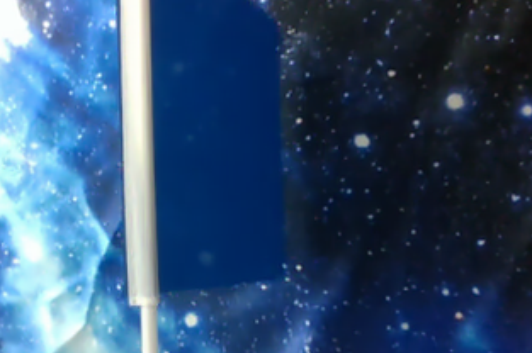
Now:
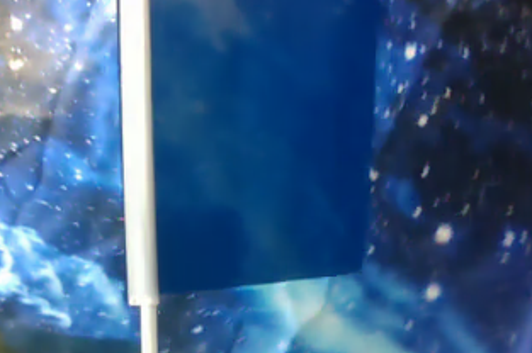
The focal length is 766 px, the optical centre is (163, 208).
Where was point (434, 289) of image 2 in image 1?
[192, 317]
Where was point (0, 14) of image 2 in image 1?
out of view
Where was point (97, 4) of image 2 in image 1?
out of view
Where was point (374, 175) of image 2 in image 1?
hidden
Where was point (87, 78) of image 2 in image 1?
out of view
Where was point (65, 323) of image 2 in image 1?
out of view
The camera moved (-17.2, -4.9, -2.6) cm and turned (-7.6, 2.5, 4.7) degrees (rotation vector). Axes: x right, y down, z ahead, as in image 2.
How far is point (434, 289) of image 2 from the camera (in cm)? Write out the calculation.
Same point in image 1: (192, 317)
Lens distortion: small
Without the rotation = (192, 317) rotated by (7.6, -2.5, -4.7) degrees = (163, 213)
Disparity in x = 163 − 434 = -271 px
Pixels from centre = 163 − 163 = 0 px
Depth = (focal length × move right − pixels from centre × move ahead) ÷ disparity = (766 × (-17.2) − 0 × (-2.6)) ÷ (-271) = (-13175.2 − 0) ÷ (-271) = -13175.2 ÷ (-271) = 48.6 cm
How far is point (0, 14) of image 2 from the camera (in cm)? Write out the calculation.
Same point in image 1: out of view, so can't triangulate
Depth ≈ 50.9 cm
